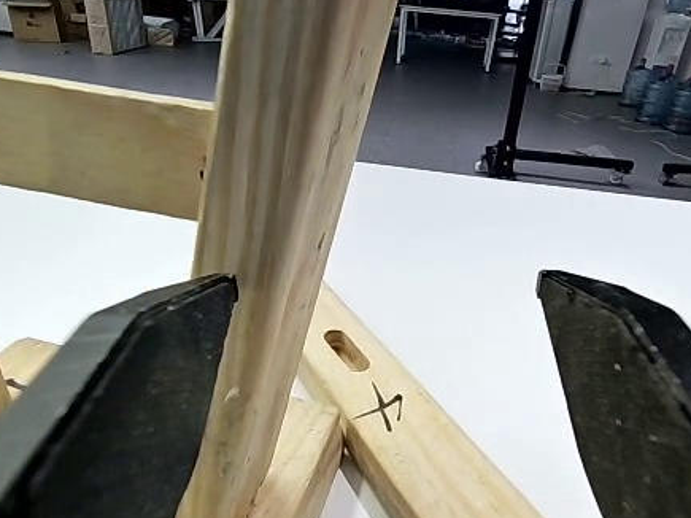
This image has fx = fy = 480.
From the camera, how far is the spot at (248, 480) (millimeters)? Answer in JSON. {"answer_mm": 137}
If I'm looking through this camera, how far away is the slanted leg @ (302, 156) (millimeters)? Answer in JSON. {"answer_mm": 93}
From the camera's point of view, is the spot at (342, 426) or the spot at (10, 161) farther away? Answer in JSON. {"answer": "spot at (342, 426)"}
